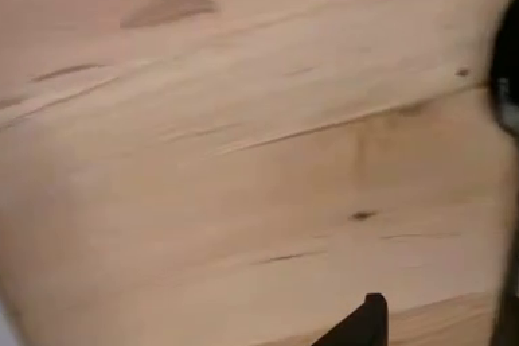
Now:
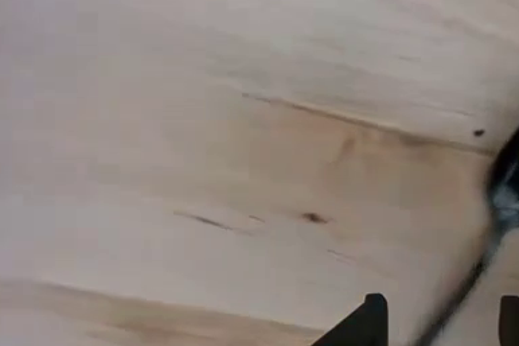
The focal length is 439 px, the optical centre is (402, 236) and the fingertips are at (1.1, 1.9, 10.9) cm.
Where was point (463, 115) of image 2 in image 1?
[442, 64]
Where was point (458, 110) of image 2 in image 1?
[436, 63]
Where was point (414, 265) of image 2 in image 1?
[468, 215]
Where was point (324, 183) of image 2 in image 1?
[356, 184]
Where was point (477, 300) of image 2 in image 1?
out of view
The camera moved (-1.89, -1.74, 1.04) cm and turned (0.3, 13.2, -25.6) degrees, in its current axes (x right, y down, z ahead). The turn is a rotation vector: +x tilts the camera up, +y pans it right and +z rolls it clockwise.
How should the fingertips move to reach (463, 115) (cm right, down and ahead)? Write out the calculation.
Match in image 1: (442, 64)
Lens distortion: small
Without the rotation = (442, 64) rotated by (-0.3, -13.2, 25.6) degrees = (413, 80)
Disparity in x = 413 - 463 = -50 px
Pixels from centre = 413 - 402 = 11 px
Depth = (focal length * move right - pixels from centre * move ahead) / disparity = (439 * (-1.89) - 11 * 1.04) / (-50) = (-829.71 - 11.44) / (-50) = -841.15 / (-50) = 16.8 cm
Right of the camera = (x - centre x) * depth / focal length = (463 - 402) * 16.8 / 439 = 2.3 cm
Down from the camera = (y - centre y) * depth / focal length = (115 - 236) * 16.8 / 439 = -4.6 cm
Offset = (right, down, depth) - fingertips = (2.3, -4.6, 16.8) - (1.1, 1.9, 10.9) = (1.2, -6.5, 5.9) cm
Would the fingertips close on that exact spot? no
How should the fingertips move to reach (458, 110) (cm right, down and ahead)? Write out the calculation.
Match in image 1: (436, 63)
Lens distortion: small
Without the rotation = (436, 63) rotated by (-0.3, -13.2, 25.6) degrees = (408, 77)
Disparity in x = 408 - 458 = -50 px
Pixels from centre = 408 - 402 = 6 px
Depth = (focal length * move right - pixels from centre * move ahead) / disparity = (439 * (-1.89) - 6 * 1.04) / (-50) = (-829.71 - 6.24) / (-50) = -835.95 / (-50) = 16.7 cm
Right of the camera = (x - centre x) * depth / focal length = (458 - 402) * 16.7 / 439 = 2.1 cm
Down from the camera = (y - centre y) * depth / focal length = (110 - 236) * 16.7 / 439 = -4.8 cm
Offset = (right, down, depth) - fingertips = (2.1, -4.8, 16.7) - (1.1, 1.9, 10.9) = (1.0, -6.7, 5.8) cm
Would the fingertips close on that exact spot? no
